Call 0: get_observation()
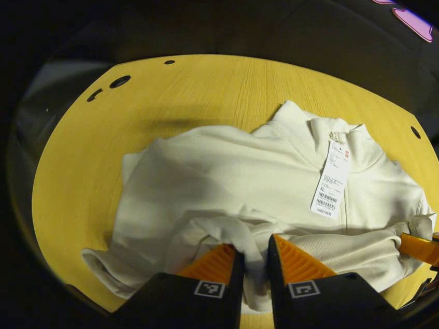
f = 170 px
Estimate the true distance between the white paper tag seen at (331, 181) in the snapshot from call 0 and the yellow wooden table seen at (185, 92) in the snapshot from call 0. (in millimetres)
roughly 269 millimetres
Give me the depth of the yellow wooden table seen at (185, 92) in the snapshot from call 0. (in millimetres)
Its depth is about 254 millimetres.
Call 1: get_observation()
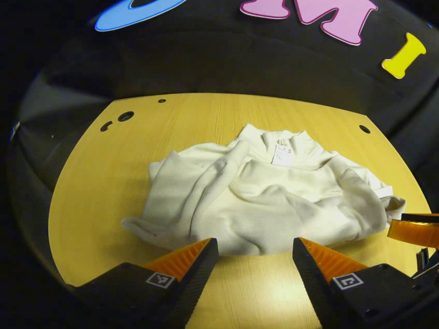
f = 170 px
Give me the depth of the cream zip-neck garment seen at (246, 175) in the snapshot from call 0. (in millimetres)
I'd estimate 164 millimetres.
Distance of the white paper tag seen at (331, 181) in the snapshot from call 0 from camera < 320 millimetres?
yes
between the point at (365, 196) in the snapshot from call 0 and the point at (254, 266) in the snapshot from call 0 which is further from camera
the point at (365, 196) in the snapshot from call 0
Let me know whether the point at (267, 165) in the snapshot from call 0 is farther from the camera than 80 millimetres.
yes
